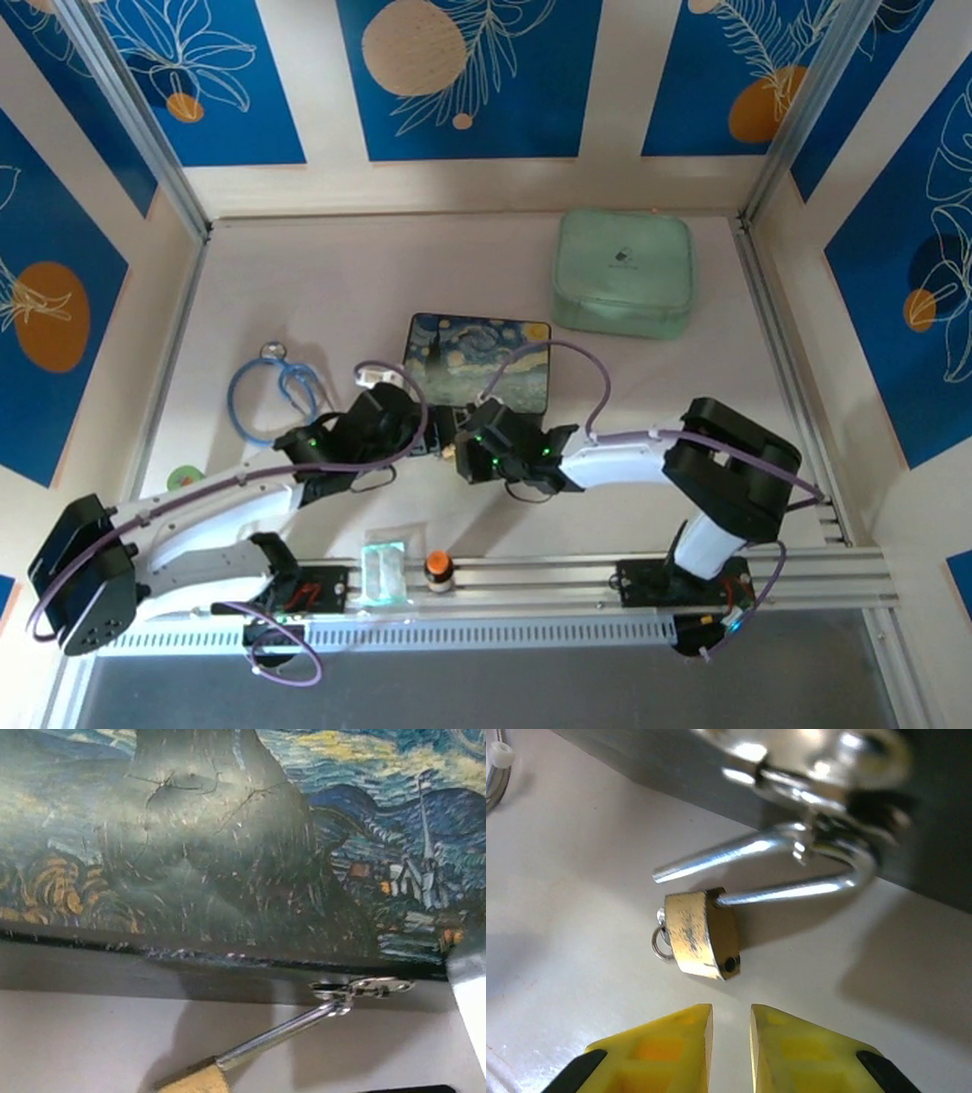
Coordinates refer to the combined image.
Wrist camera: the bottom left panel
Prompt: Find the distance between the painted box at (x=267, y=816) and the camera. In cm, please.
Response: Approximately 14 centimeters.

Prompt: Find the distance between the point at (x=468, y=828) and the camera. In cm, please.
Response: Approximately 18 centimeters.

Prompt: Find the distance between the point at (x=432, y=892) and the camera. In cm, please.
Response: Approximately 16 centimeters.

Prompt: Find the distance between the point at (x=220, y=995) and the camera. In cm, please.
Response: Approximately 19 centimeters.

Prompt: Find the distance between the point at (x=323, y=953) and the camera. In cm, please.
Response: Approximately 14 centimeters.

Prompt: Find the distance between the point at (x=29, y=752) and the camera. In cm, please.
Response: Approximately 12 centimeters.

